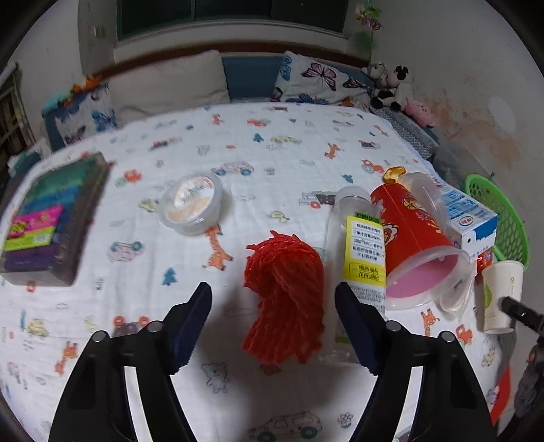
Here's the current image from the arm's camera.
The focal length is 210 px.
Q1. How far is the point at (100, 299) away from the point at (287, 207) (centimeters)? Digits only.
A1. 22

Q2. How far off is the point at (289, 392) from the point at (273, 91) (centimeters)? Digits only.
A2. 121

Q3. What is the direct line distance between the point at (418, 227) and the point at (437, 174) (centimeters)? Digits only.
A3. 33

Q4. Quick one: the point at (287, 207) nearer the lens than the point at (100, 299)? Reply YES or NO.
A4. NO

